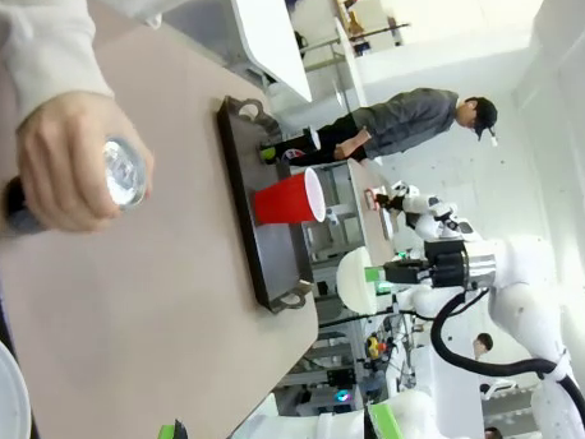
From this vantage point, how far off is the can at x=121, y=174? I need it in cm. The range from the camera to the can at x=121, y=174 is 29.0 cm.
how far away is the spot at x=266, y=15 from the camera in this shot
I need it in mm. In camera coordinates, the spot at x=266, y=15 has a depth of 1268 mm.
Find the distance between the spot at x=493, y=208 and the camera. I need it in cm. Seen from the camera, the spot at x=493, y=208 lies at a depth of 407.6 cm.
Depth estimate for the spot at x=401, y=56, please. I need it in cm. In this image, the depth of the spot at x=401, y=56 is roughly 372.1 cm.
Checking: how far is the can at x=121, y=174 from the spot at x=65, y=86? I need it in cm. The distance from the can at x=121, y=174 to the spot at x=65, y=86 is 7.3 cm.
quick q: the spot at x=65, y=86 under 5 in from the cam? no
